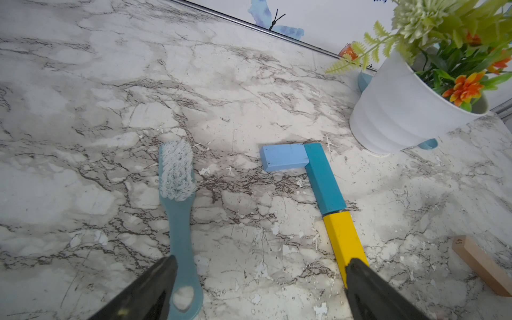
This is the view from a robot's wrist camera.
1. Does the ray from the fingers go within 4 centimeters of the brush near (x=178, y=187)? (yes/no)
no
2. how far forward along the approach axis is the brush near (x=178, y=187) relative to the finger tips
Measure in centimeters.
9.0 centimeters
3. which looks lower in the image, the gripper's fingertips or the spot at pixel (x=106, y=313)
the spot at pixel (x=106, y=313)
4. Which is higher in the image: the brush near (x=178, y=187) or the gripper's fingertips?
the brush near (x=178, y=187)
